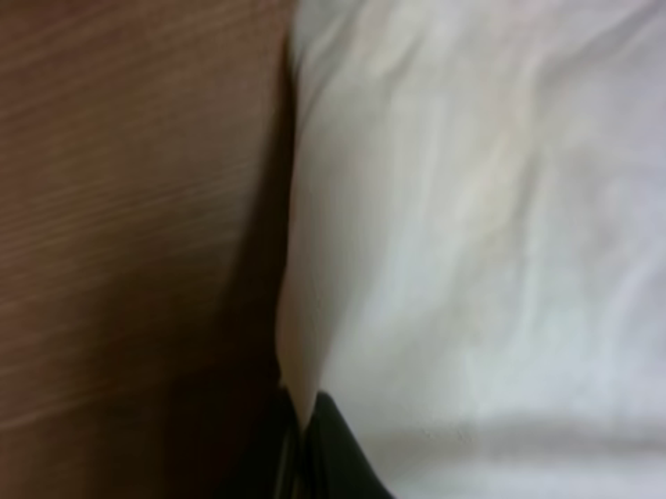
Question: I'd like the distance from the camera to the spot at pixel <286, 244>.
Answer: Approx. 18.2 cm

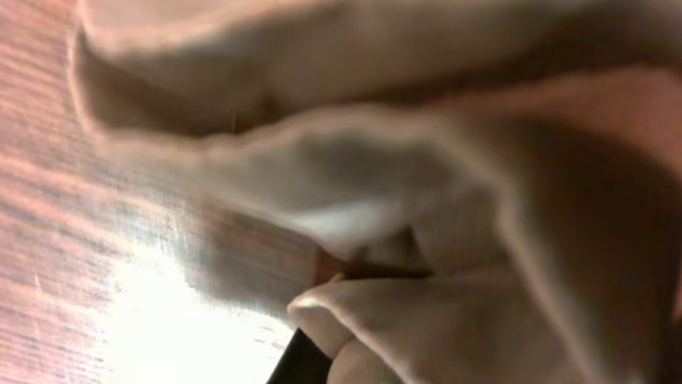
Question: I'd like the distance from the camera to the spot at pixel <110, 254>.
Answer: Approx. 8.9 cm

